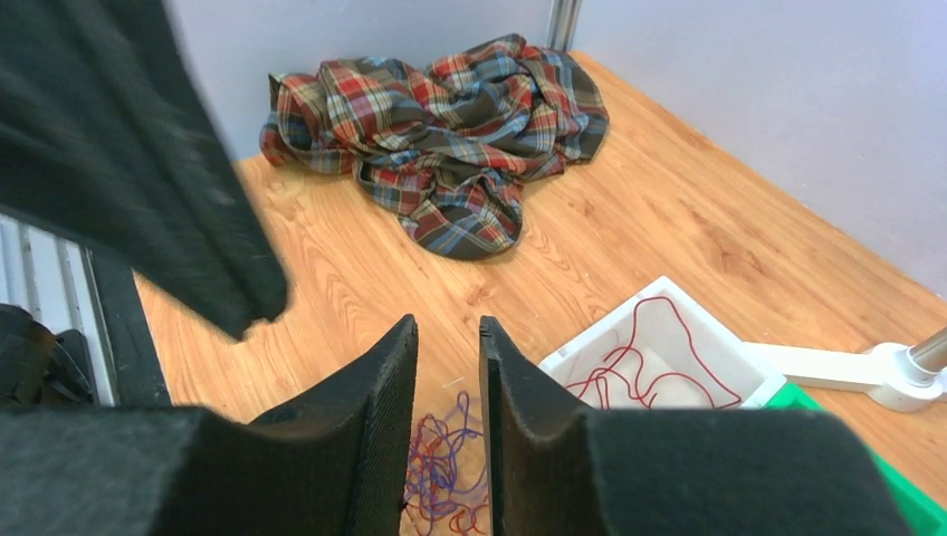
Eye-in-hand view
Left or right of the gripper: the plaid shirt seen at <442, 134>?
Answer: left
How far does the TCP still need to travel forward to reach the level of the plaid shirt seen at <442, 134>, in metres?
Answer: approximately 0.367 m
